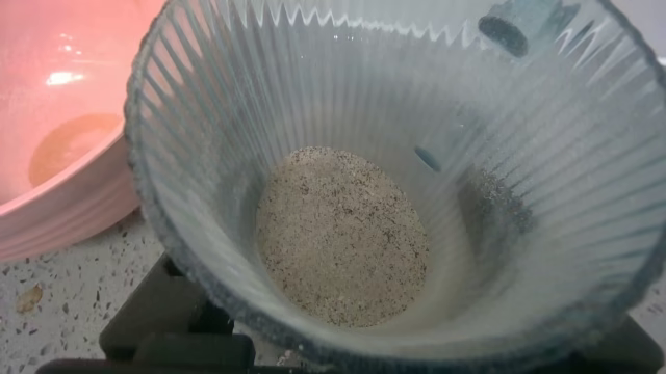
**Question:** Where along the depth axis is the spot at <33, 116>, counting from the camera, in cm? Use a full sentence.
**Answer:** From the lens, the spot at <33, 116> is about 17.1 cm away.

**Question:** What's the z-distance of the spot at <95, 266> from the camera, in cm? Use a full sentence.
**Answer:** The estimated depth of the spot at <95, 266> from the camera is 15.2 cm.

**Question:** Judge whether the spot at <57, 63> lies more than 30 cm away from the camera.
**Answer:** No.

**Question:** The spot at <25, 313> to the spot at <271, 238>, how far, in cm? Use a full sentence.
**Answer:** The estimated distance from the spot at <271, 238> to the spot at <25, 313> is 10.8 cm.

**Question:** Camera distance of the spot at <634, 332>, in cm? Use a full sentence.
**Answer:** The depth of the spot at <634, 332> is 6.8 cm.

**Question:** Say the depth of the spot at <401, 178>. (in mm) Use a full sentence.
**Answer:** From where the picture was taken, the spot at <401, 178> is about 164 mm away.

